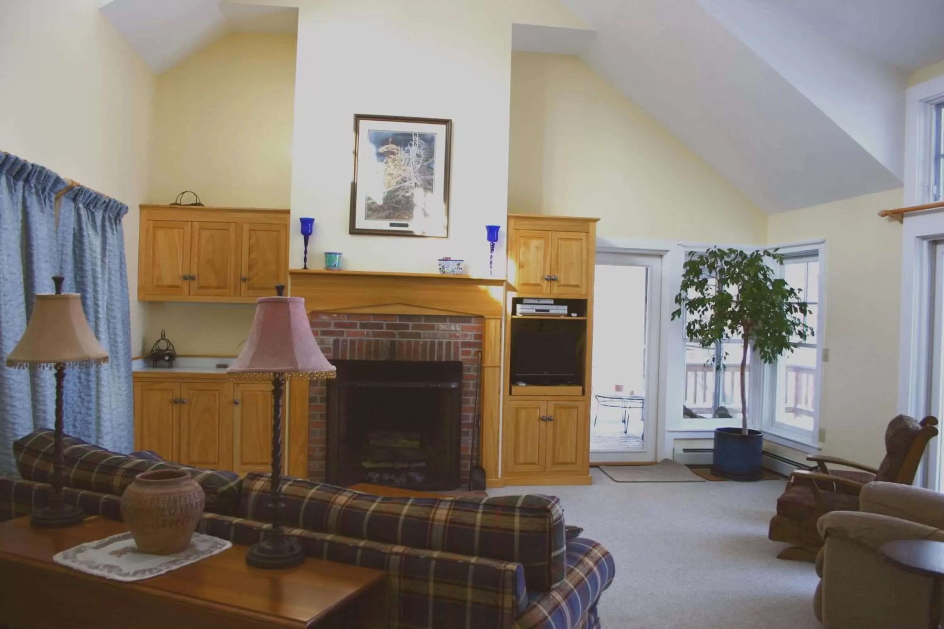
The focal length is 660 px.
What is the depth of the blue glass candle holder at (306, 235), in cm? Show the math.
Opposite edges: (306, 217), (306, 269)
Real size ≈ 38.7 cm
Apparent size = 269 - 217 = 52 px
Depth = focal length × real size / apparent size = 660 × 38.7 / 52 = 491.2 cm
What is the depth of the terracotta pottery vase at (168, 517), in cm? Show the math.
Opposite edges: (162, 469), (162, 555)
Real size ≈ 24.1 cm
Apparent size = 555 - 469 = 86 px
Depth = focal length × real size / apparent size = 660 × 24.1 / 86 = 185.0 cm
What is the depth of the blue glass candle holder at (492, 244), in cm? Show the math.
Opposite edges: (492, 224), (492, 275)
Real size ≈ 39.2 cm
Apparent size = 275 - 224 = 51 px
Depth = focal length × real size / apparent size = 660 × 39.2 / 51 = 507.3 cm
